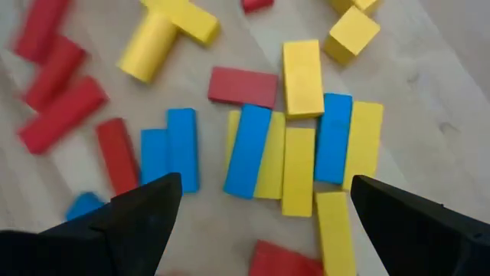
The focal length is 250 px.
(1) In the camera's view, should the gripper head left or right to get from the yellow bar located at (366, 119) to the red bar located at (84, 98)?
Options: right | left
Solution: left
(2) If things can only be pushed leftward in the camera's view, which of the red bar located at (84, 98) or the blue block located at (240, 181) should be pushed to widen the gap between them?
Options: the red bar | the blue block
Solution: the red bar
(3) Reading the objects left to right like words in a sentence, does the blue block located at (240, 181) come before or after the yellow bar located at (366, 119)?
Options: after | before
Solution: before
